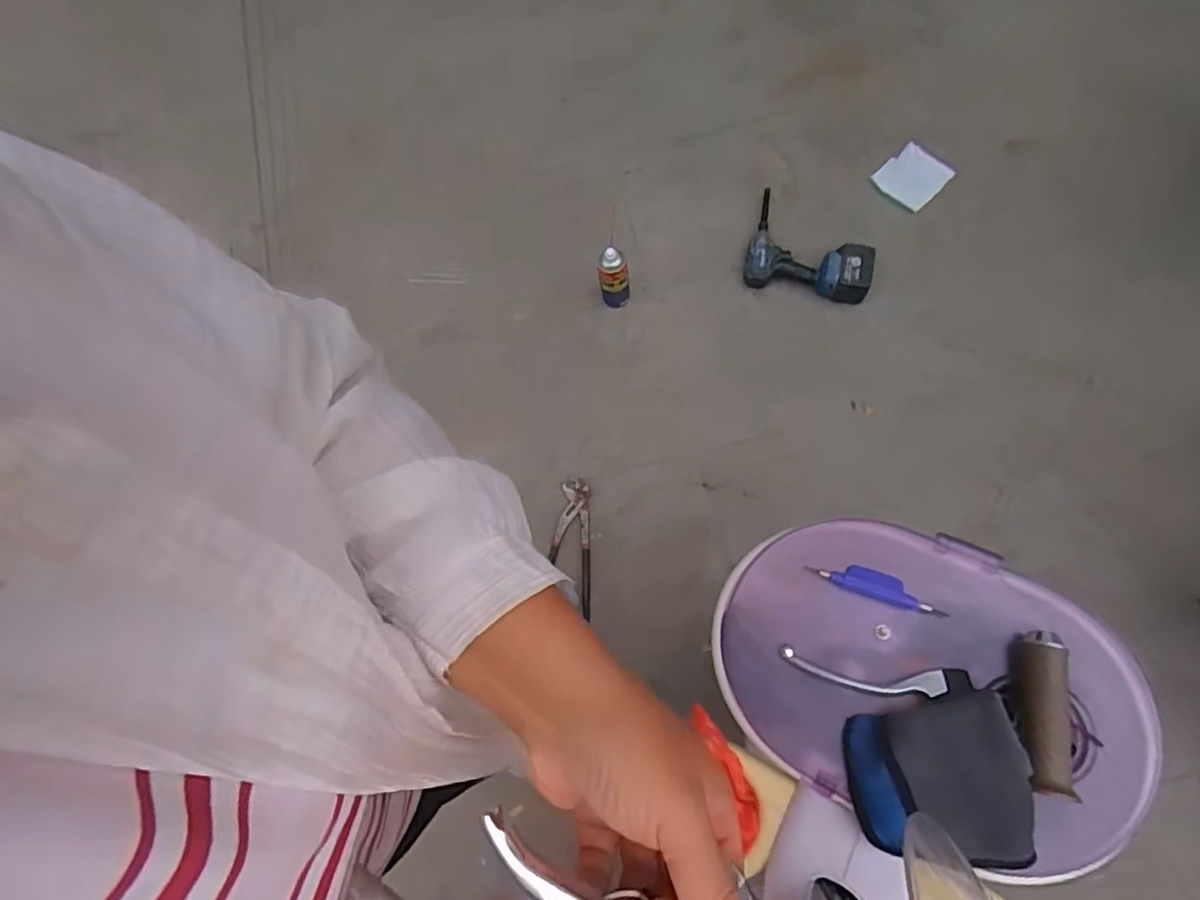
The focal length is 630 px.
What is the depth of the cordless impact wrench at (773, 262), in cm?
143.7
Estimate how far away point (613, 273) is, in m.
1.382
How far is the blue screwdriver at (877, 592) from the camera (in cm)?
60.8
